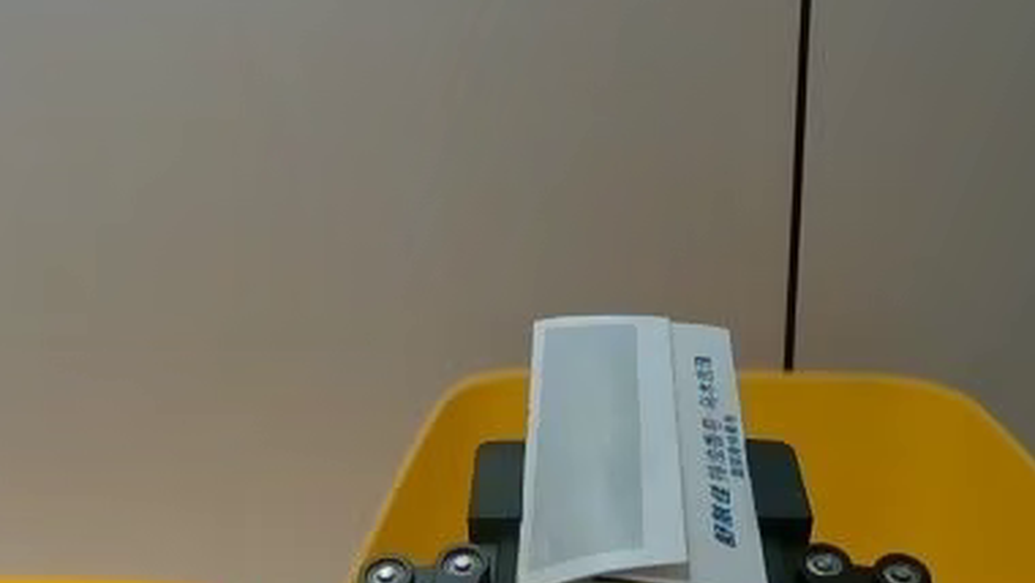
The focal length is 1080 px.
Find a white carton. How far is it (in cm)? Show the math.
Pixel: (641, 570)
Opposite edges: (524, 512), (753, 506)
Size in pixels = √((753 − 524)² + (512 − 506)²) = 229 px
Actual size ≈ 3.3 cm
Distance = focal length × actual size ÷ size in pixels = 1080 × 3.3 ÷ 229 = 15.6 cm
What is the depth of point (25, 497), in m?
0.454
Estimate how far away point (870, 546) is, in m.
0.434
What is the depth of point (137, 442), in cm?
44.8
